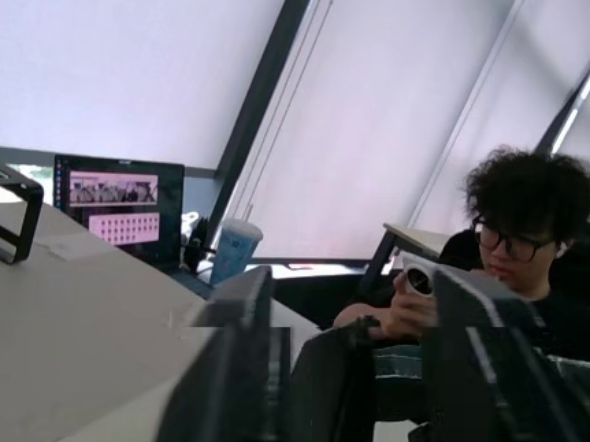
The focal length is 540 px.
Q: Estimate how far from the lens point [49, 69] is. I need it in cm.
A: Roughly 95.1 cm.
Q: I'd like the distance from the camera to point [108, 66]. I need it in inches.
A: Roughly 41.7 in.
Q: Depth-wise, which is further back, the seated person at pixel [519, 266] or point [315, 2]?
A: Point [315, 2].
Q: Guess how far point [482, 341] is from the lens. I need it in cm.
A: Roughly 7.6 cm.
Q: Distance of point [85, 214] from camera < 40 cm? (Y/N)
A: N.
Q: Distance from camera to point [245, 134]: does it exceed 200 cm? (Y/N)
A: N.
